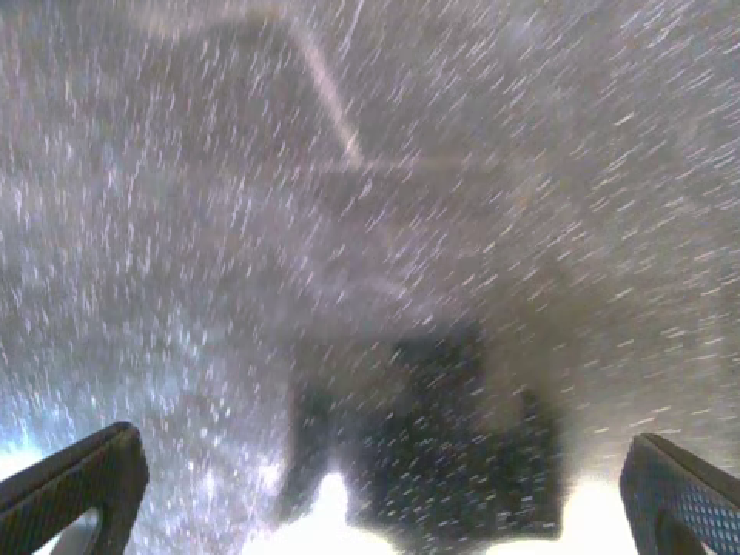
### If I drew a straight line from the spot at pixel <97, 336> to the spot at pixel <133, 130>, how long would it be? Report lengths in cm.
7.3

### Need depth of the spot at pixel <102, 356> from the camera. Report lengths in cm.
17.1

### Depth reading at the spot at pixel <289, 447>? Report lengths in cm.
15.8

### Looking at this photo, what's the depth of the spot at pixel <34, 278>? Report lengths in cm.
17.8

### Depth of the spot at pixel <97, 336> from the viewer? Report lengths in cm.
17.2

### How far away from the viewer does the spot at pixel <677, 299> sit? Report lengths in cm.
15.0

